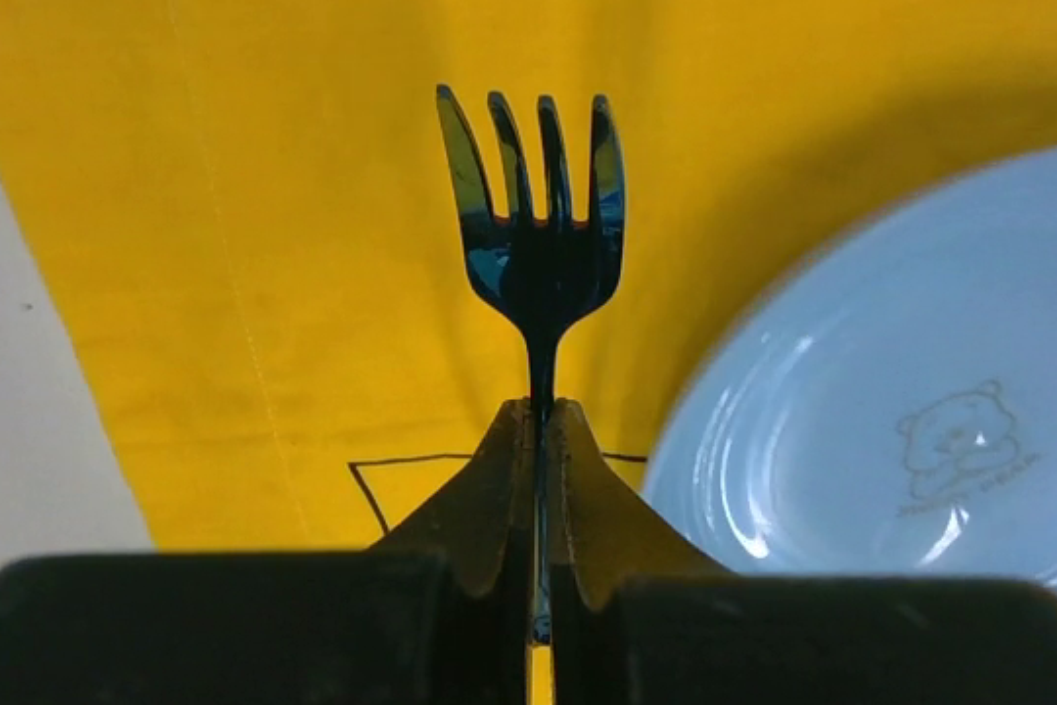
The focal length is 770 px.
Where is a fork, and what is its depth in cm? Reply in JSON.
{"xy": [551, 271], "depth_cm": 12.6}
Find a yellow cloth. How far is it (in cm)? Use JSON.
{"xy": [198, 46], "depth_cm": 14.8}
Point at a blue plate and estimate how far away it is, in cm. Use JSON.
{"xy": [932, 404], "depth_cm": 21.0}
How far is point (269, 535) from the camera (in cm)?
21.6
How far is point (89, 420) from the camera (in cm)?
19.2
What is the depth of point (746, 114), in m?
0.165
